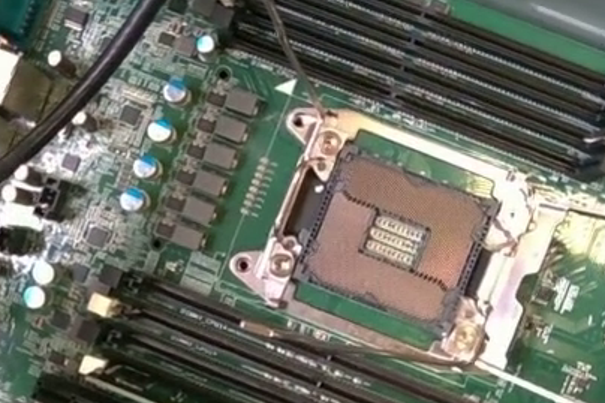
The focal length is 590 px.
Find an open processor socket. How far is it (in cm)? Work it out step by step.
Pixel: (390, 235)
Edges: (285, 200), (519, 285)
Span in the image = √((519 - 285)² + (285 - 200)²) = 249 px
Physical span ≈ 8.5 cm
Distance from the camera = focal length × physical span / span in the image = 590 × 8.5 / 249 = 20.1 cm
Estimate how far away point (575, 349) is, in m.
0.210
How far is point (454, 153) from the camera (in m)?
0.211
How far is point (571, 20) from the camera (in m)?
0.202
